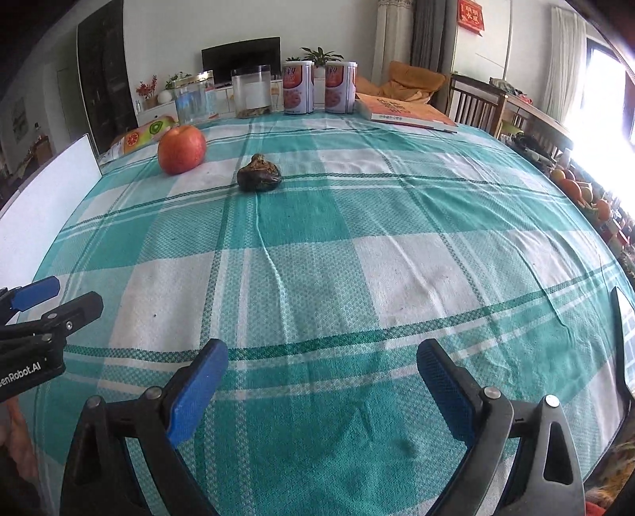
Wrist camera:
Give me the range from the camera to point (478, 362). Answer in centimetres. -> about 11.5 cm
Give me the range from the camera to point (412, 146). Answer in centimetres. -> about 31.8 cm
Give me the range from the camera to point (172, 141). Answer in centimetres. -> about 22.6 cm
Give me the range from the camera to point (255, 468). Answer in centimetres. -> about 8.1 cm
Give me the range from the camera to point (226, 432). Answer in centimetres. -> about 9.1 cm
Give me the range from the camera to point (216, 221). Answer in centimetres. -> about 19.0 cm
